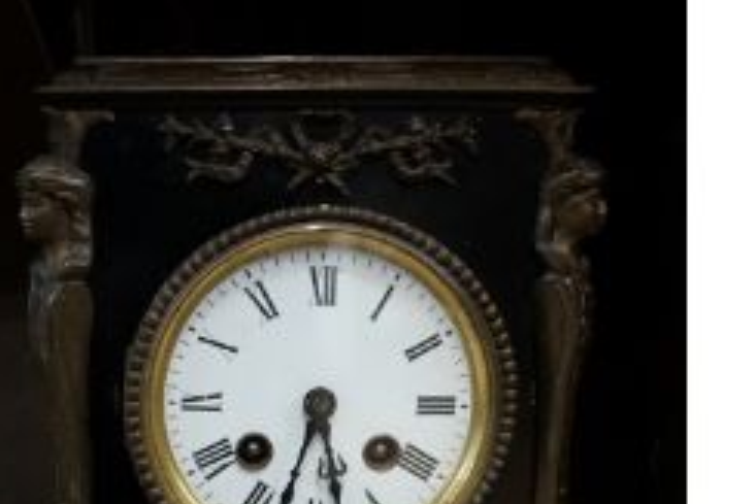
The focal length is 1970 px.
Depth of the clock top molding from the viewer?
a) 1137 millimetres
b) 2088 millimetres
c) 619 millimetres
c

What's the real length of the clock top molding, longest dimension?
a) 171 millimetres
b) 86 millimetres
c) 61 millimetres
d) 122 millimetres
a

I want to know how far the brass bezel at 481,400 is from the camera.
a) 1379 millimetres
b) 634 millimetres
b

